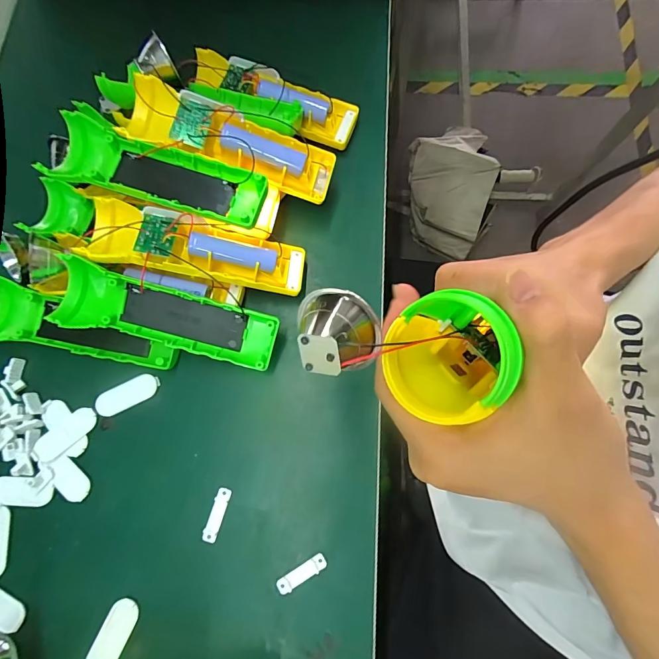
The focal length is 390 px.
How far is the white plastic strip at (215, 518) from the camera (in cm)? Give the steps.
Edge pixels: (226, 487), (206, 543)
Real span ≈ 4.3 cm
Apparent span = √((226 − 206)² + (543 − 487)²) = 59 px
Depth = focal length × real span / apparent span = 390 × 4.3 / 59 = 28.4 cm
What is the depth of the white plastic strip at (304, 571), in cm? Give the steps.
Edge pixels: (277, 590), (325, 558)
Real span ≈ 4.0 cm
Apparent span = √((325 − 277)² + (590 − 558)²) = 58 px
Depth = focal length × real span / apparent span = 390 × 4.0 / 58 = 26.9 cm
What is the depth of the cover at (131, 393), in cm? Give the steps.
Edge pixels: (95, 410), (159, 380)
Real span ≈ 5.6 cm
Apparent span = √((159 − 95)² + (410 − 380)²) = 71 px
Depth = focal length × real span / apparent span = 390 × 5.6 / 71 = 30.8 cm
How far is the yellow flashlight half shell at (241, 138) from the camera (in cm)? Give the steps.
Edge pixels: (133, 103), (332, 176)
Real span ≈ 16.3 cm
Apparent span = √((332 − 133)² + (176 − 103)²) = 212 px
Depth = focal length × real span / apparent span = 390 × 16.3 / 212 = 30.0 cm
